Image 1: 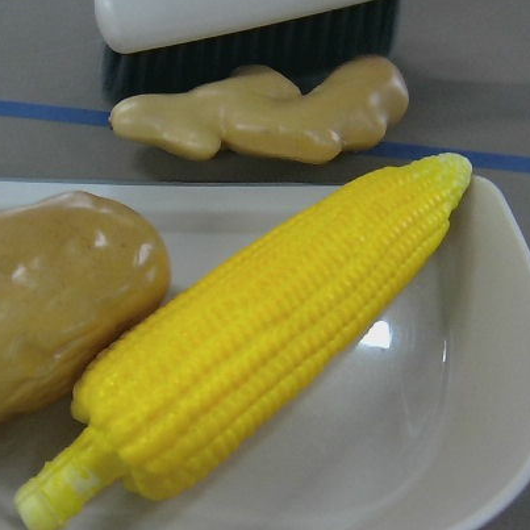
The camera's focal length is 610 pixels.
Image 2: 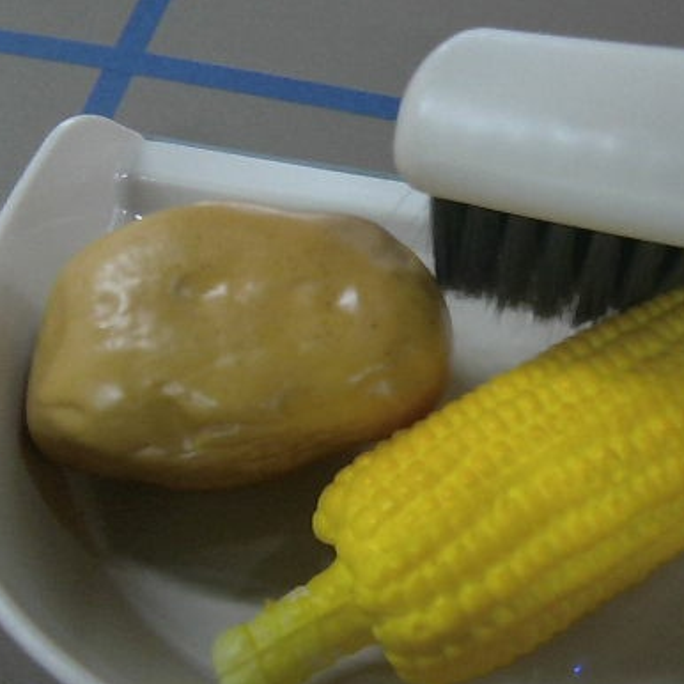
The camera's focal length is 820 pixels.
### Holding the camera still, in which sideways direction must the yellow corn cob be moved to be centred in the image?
Left.

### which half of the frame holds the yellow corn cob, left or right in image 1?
Left.

